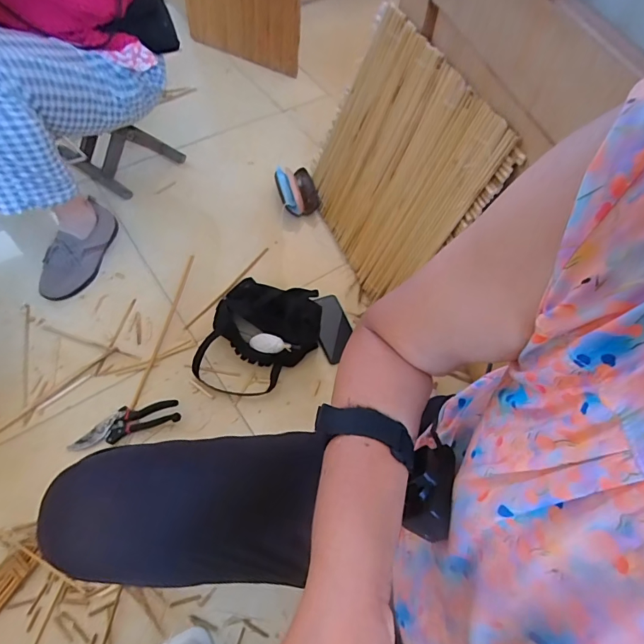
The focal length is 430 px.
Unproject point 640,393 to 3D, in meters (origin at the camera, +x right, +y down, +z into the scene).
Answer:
(0.139, 0.031, 0.184)

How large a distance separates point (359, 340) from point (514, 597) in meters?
0.205

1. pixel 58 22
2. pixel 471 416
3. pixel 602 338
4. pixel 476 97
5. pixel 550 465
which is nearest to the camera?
pixel 602 338

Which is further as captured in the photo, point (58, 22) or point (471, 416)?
point (58, 22)

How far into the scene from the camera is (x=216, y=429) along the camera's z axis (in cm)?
81.2

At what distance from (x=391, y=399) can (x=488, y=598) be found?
14.1 cm

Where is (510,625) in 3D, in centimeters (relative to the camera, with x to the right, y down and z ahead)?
(12.0, 19.4, 26.7)

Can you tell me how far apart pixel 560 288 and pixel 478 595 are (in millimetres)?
209

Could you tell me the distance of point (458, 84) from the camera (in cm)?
72.4

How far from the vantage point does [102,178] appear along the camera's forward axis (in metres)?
1.123

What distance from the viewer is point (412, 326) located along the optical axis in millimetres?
314

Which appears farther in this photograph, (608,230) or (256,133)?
(256,133)

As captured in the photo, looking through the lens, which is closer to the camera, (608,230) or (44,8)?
(608,230)

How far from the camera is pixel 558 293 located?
8.10 inches

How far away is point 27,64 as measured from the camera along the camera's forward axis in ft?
2.281

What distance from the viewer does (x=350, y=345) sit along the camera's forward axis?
36.7cm

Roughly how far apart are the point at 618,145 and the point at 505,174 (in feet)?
1.758

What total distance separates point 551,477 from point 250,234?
0.996 meters

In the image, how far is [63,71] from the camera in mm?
757

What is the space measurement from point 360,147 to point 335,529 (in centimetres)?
89.6

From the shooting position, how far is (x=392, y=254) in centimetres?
90.0

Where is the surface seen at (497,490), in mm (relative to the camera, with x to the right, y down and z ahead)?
(108, 104, 259)

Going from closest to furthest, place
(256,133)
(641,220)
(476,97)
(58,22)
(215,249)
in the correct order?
(641,220) < (476,97) < (58,22) < (215,249) < (256,133)
